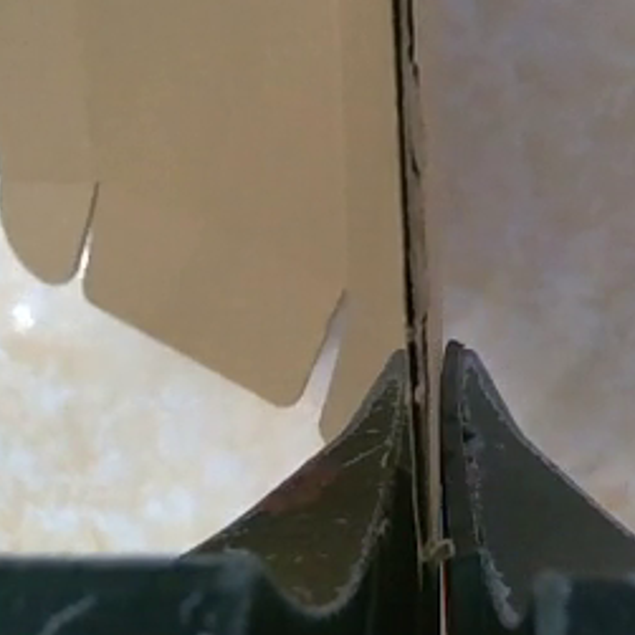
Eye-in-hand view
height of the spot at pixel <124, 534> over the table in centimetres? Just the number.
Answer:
0.0
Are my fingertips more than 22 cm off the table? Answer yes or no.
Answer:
yes
